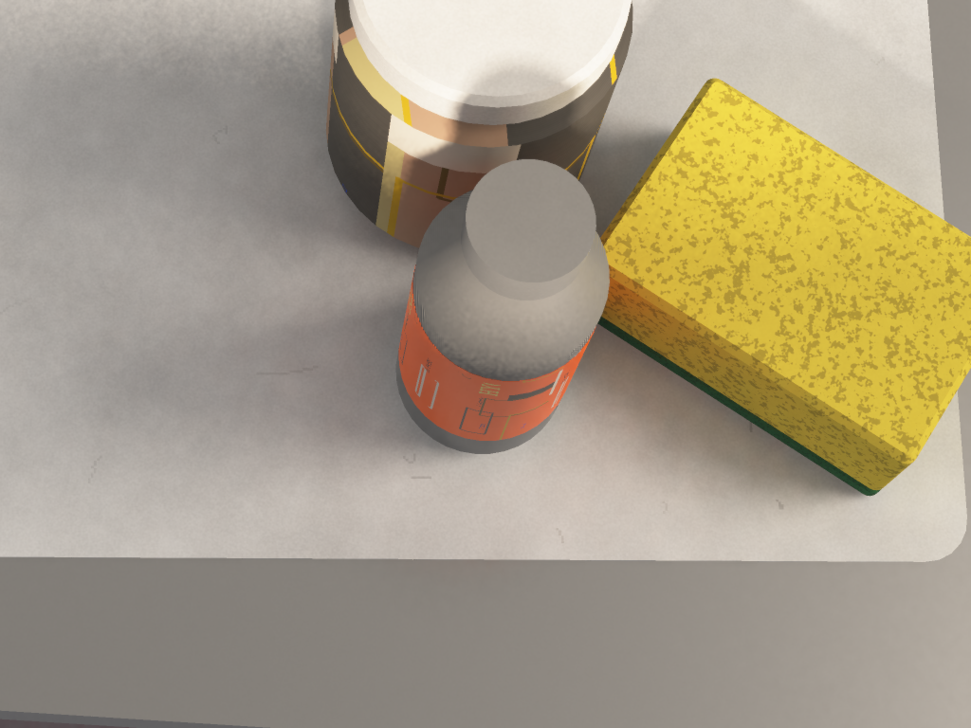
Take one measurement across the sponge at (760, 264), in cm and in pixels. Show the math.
Actual span ~ 10.2 cm
Opposite edges: (636, 185), (956, 390)
Span in the image = sqrt((956 - 636)**2 + (390 - 185)**2) = 380 px
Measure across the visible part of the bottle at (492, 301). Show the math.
Actual span ~ 4.5 cm
Opposite edges: (414, 273), (590, 338)
Span in the image = sqrt((590 - 414)**2 + (338 - 273)**2) = 188 px
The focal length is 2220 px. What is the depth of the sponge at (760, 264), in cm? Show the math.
Distance from the camera = focal length * actual span / span in the image = 2220 * 10.2 / 380 = 59.6 cm
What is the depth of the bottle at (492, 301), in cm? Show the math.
Distance from the camera = focal length * actual span / span in the image = 2220 * 4.5 / 188 = 53.1 cm
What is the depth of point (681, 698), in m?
0.603
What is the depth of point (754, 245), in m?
0.598
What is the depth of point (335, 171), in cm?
62.8
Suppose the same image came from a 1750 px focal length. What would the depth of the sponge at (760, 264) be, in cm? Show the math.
Distance from the camera = focal length * actual span / span in the image = 1750 * 10.2 / 380 = 47.0 cm
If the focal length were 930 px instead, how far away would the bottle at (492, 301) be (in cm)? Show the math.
Distance from the camera = focal length * actual span / span in the image = 930 * 4.5 / 188 = 22.3 cm
